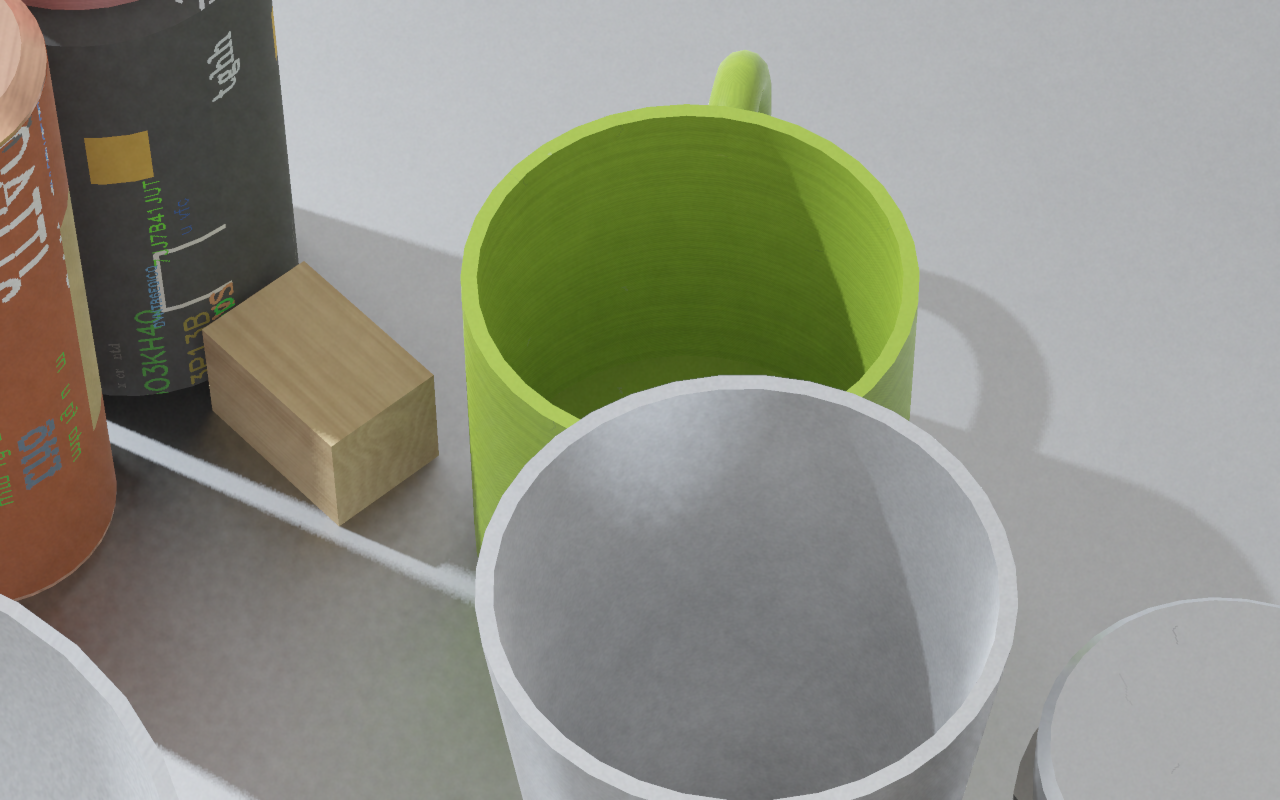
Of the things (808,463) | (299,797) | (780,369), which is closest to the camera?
(808,463)

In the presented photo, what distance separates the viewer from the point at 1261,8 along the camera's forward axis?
37.48 inches

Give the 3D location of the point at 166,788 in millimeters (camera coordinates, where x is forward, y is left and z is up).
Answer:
(746, 81, -67)

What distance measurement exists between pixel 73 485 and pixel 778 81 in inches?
7.59

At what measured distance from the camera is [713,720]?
0.801 m

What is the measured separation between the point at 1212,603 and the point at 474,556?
19.3 centimetres

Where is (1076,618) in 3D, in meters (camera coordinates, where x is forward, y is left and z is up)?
(0.851, -0.085, -0.043)

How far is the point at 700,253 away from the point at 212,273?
0.317 feet

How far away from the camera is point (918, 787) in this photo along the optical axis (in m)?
0.700

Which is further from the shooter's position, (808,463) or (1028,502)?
(1028,502)

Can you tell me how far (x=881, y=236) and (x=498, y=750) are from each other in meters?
0.123

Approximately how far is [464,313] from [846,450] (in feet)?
0.298

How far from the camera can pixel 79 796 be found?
0.779 metres

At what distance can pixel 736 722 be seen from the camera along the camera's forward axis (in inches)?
31.56

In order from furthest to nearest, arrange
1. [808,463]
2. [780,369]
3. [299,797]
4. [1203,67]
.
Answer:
[1203,67] > [780,369] > [299,797] > [808,463]

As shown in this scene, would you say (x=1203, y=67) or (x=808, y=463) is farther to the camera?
(x=1203, y=67)

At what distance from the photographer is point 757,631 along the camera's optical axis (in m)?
0.784

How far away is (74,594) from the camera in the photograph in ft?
2.806

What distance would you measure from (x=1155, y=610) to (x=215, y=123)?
0.717 feet

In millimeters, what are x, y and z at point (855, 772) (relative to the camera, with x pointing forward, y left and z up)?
(798, -40, -68)

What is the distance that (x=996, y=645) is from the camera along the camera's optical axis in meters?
0.707

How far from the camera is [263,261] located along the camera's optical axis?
0.870m

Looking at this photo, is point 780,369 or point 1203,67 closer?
point 780,369
